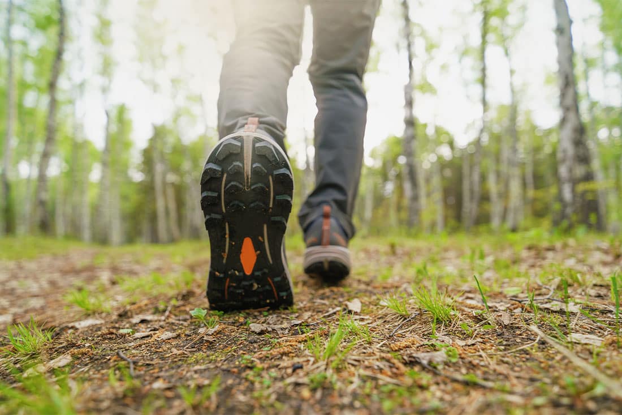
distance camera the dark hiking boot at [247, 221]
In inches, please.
About 20.7 in.
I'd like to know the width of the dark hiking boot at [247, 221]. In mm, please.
About 106 mm.
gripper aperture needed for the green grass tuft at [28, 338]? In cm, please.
About 5.2 cm.
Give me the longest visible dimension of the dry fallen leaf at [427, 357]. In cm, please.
About 4.3 cm.
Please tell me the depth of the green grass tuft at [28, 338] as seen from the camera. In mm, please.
About 480 mm.
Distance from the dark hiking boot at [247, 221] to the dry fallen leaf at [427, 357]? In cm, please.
About 27.1 cm.
